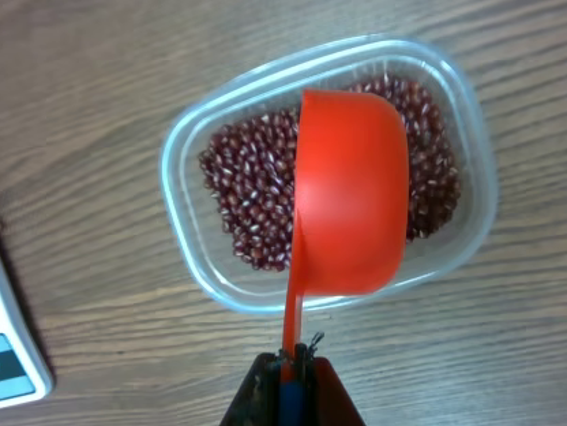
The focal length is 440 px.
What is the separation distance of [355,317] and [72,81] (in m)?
0.254

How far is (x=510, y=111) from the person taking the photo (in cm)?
25.1

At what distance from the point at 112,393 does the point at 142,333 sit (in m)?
0.061

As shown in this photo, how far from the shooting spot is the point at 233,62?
28.5cm

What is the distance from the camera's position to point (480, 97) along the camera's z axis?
253 millimetres

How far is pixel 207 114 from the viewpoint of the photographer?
0.732ft

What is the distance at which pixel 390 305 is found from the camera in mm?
287

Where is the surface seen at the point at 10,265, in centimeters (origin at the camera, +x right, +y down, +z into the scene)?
(-21.4, 4.1, 35.4)

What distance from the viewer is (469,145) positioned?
0.646 feet

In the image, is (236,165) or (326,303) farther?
(326,303)

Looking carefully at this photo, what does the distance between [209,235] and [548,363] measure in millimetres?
225

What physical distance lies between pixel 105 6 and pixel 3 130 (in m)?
0.122

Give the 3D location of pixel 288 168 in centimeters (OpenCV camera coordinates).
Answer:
(0.3, -2.5, 25.1)

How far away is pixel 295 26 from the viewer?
0.272m

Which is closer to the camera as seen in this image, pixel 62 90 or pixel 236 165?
pixel 236 165

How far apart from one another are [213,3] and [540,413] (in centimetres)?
33.5

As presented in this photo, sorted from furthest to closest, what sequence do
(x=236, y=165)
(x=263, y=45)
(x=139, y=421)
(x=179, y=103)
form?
1. (x=139, y=421)
2. (x=179, y=103)
3. (x=263, y=45)
4. (x=236, y=165)

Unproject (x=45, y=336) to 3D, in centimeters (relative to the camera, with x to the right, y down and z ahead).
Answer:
(-18.9, 9.8, 35.8)

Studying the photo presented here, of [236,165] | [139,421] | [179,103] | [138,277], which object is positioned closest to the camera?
[236,165]

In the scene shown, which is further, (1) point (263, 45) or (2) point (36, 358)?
(2) point (36, 358)

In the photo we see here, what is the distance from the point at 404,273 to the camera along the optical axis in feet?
0.686

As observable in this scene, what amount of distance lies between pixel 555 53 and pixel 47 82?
1.081 feet

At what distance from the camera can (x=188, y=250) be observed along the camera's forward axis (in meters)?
0.232
